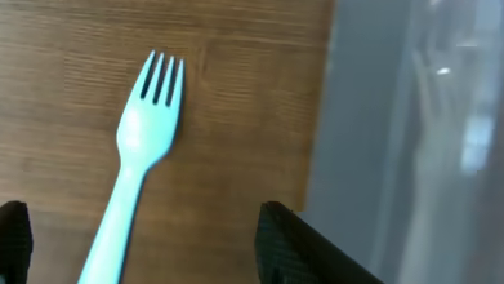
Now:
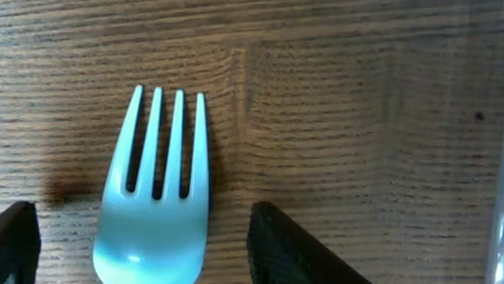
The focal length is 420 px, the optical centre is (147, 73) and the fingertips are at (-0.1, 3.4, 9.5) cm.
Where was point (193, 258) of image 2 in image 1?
[165, 139]
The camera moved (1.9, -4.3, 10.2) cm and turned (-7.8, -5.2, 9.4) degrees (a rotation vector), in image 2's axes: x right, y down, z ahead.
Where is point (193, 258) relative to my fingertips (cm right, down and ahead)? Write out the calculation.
Match in image 1: (165, 139)
Lens distortion: small
Without the rotation = (165, 139) rotated by (7.8, 5.2, -9.4) degrees = (209, 75)
Shift in y = 75 − 258 = -183 px
Pixels from centre = 75 − 73 = 2 px
Depth = (focal length × move down − pixels from centre × move ahead) ÷ shift = (420 × (-4.3) − 2 × 10.2) ÷ (-183) = (-1806 − 20.4) ÷ (-183) = -1826.4 ÷ (-183) = 10.0 cm
Right of the camera = (x − centre x) × depth ÷ focal length = (193 − 147) × 10.0 ÷ 420 = 1.1 cm
Down from the camera = (y − centre y) × depth ÷ focal length = (258 − 73) × 10.0 ÷ 420 = 4.4 cm
From the fingertips = (right, down, depth) − fingertips = (1.1, 4.4, 10.0) − (-0.1, 3.4, 9.5) = (1.2, 1.0, 0.5) cm
Between the fingers? maybe
